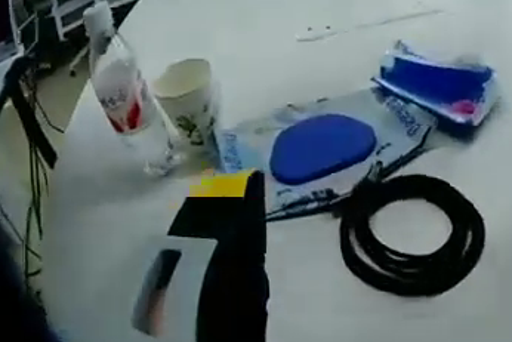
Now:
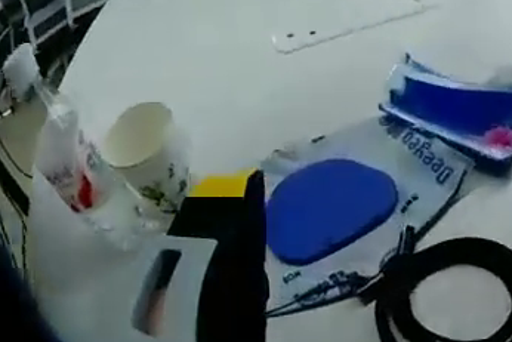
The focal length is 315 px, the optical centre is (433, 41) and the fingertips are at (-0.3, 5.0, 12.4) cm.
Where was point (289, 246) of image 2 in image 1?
[286, 169]
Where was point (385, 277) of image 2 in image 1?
[353, 196]
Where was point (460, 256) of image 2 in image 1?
[414, 191]
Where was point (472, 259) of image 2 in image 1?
[423, 194]
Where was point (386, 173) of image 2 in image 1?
[370, 126]
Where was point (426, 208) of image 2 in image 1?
[396, 152]
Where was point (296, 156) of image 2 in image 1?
[304, 110]
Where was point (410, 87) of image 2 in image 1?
[398, 65]
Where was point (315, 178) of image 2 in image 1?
[315, 126]
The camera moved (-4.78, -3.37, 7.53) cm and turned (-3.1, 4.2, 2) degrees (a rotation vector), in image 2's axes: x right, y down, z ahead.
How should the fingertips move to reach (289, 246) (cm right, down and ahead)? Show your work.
Match in image 1: (286, 169)
Lens distortion: too large to triangulate
Estimated depth ≈ 16.6 cm
Right of the camera ≈ -10.0 cm
Down from the camera ≈ 14.2 cm
Offset = (right, down, depth) - fingertips = (-10.0, 14.2, 16.6) - (-0.3, 5.0, 12.4) = (-9.7, 9.2, 4.2) cm
Between the fingers? no
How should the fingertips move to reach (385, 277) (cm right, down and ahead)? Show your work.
Match in image 1: (353, 196)
Lens distortion: too large to triangulate
Estimated depth ≈ 15.8 cm
Right of the camera ≈ -3.1 cm
Down from the camera ≈ 15.1 cm
Offset = (right, down, depth) - fingertips = (-3.1, 15.1, 15.8) - (-0.3, 5.0, 12.4) = (-2.8, 10.1, 3.4) cm
Between the fingers? no
